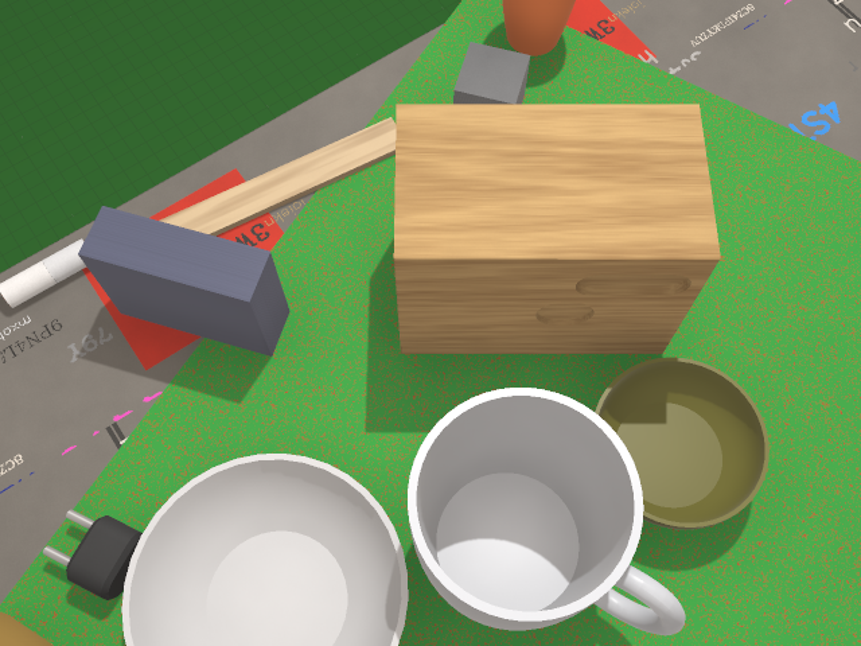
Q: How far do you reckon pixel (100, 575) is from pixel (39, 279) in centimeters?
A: 16.6
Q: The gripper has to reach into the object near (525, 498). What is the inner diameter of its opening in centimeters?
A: 8.5
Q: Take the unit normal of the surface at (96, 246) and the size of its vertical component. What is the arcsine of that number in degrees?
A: 90
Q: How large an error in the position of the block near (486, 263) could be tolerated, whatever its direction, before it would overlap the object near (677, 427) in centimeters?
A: 1.4
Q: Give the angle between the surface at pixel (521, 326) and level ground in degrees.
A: 90
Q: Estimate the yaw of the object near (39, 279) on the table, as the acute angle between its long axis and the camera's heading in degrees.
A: 55
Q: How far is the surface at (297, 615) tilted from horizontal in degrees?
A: 0
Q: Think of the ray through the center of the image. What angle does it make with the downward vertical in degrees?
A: 24
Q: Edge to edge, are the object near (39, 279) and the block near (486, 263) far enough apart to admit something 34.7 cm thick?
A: No.
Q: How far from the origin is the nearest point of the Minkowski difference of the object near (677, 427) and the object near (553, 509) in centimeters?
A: 0.7
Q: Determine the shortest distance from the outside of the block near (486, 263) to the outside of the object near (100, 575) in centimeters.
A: 15.4
